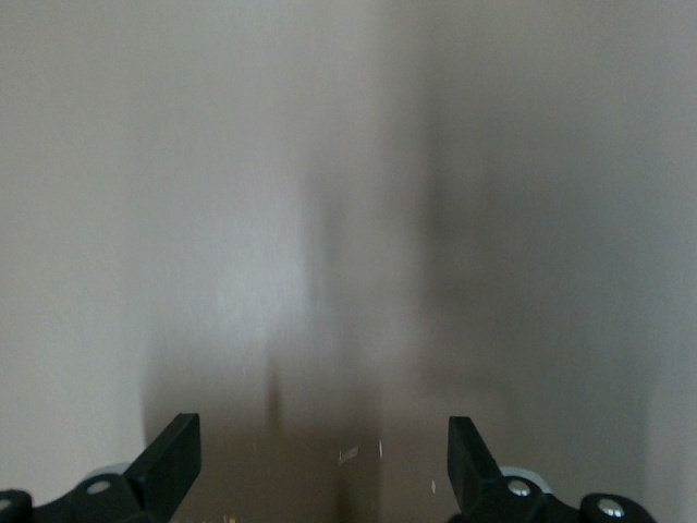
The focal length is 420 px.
Give me the depth of the spot at pixel (478, 449). Answer in a sentence.
=> It's 12.3 centimetres away.
how far is it the spot at pixel (185, 233) to the spot at pixel (69, 224)
Answer in a sentence.
=> My estimate is 8.2 centimetres.
What's the camera's distance to the spot at pixel (185, 233)? Tell me briefly.
=> Roughly 28.7 centimetres from the viewpoint.
The spot at pixel (642, 437) to the spot at pixel (542, 290), how far? Tell me briefly.
=> Estimated: 12.8 centimetres.
Distance between the spot at pixel (478, 449) and the spot at pixel (366, 57) please
Tell me briefly.
=> 24.4 centimetres
How far away does the spot at pixel (69, 224) sit from the point where this was shot? Tell me briefly.
=> 28.8 centimetres from the camera.
